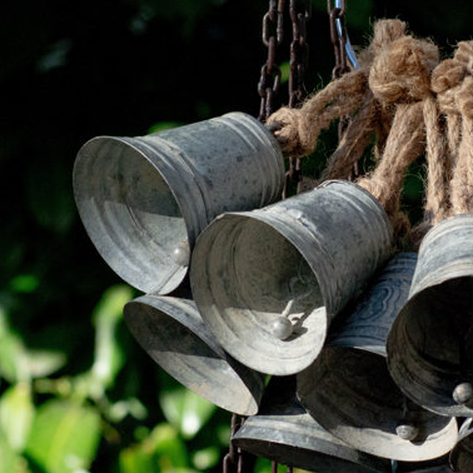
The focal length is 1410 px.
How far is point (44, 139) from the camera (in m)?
0.921
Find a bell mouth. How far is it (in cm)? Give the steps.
Position in the image: (258, 294)
Edges: (215, 220), (302, 368)
Span in the image = sqrt((302 - 215)^2 + (368 - 220)^2) = 172 px
Actual span ≈ 6.6 cm
Depth = focal length * actual span / span in the image = 1410 * 6.6 / 172 = 54.1 cm
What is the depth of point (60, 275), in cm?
95.0
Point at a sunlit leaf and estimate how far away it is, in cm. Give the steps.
Position in the image: (108, 333)
Edges: (103, 384), (115, 285)
Span in the image = sqrt((115 - 103)^2 + (384 - 285)^2) = 100 px
Actual span ≈ 6.5 cm
Depth = focal length * actual span / span in the image = 1410 * 6.5 / 100 = 91.7 cm
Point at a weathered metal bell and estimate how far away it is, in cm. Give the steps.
Position in the image: (172, 193)
Edges: (89, 233), (274, 140)
Span in the image = sqrt((274 - 89)^2 + (233 - 140)^2) = 207 px
Actual span ≈ 8.5 cm
Depth = focal length * actual span / span in the image = 1410 * 8.5 / 207 = 57.9 cm
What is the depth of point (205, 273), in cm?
54.0
